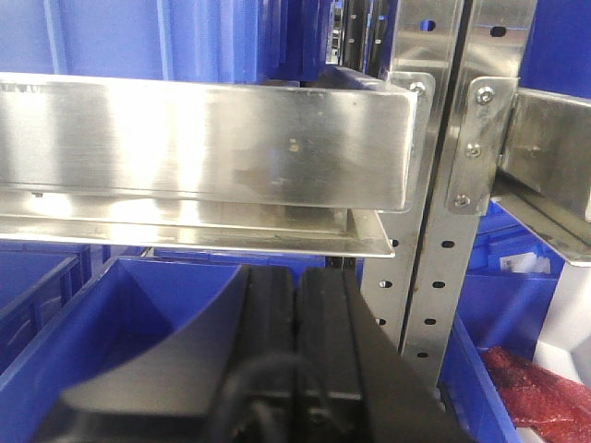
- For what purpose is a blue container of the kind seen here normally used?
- It is normally used for storing or carrying items.
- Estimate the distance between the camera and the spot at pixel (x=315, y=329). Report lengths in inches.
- 3.4 inches.
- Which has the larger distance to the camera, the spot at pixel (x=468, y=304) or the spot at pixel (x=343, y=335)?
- The spot at pixel (x=468, y=304).
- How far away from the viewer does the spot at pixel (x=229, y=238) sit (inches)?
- 11.5 inches.
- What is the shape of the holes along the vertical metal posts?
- The holes are oval.
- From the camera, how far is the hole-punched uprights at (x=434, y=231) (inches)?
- 17.1 inches.
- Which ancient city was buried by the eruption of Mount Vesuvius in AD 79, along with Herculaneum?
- Pompeii
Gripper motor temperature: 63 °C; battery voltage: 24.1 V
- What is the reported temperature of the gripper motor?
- 63 °C
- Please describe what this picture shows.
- The picture shows a metal rack with shiny shelves and perforated uprights, blue containers above and below, and dark gripper fingers extending into the foreground.
